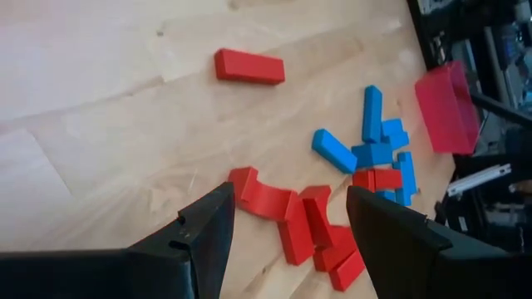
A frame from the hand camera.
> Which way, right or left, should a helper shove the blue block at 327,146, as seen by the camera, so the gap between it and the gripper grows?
right
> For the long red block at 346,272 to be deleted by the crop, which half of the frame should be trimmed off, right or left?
right
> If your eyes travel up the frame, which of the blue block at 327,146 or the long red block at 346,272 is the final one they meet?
the blue block
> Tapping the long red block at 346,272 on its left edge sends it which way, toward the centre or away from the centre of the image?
away from the centre
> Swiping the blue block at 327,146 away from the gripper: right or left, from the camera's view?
right
